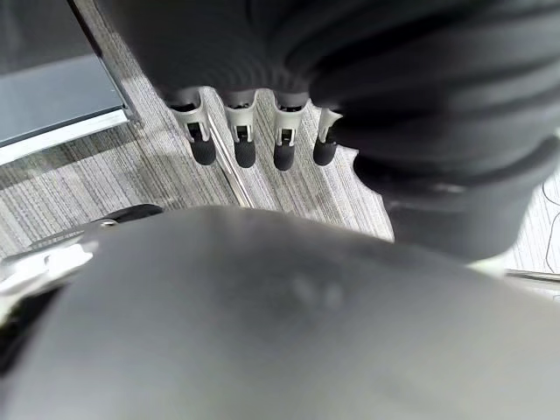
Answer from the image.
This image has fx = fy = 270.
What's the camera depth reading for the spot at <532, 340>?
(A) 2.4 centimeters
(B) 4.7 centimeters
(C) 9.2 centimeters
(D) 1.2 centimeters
C
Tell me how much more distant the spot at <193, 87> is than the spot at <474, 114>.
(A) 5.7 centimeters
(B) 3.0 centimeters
A
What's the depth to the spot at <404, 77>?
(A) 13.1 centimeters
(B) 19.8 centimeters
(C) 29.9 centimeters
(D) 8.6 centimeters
D
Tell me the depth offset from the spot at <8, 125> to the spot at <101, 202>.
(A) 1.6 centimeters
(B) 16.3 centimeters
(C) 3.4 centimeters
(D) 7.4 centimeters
B
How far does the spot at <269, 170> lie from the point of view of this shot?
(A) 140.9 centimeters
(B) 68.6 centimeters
B
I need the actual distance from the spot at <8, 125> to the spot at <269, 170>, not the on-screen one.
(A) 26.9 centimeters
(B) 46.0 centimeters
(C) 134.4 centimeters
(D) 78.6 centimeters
B
